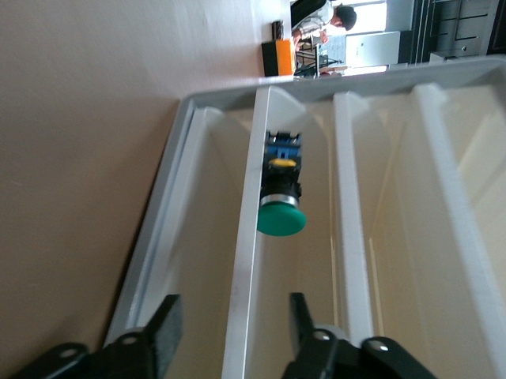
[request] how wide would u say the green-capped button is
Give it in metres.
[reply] 0.032
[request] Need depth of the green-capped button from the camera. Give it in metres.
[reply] 0.204
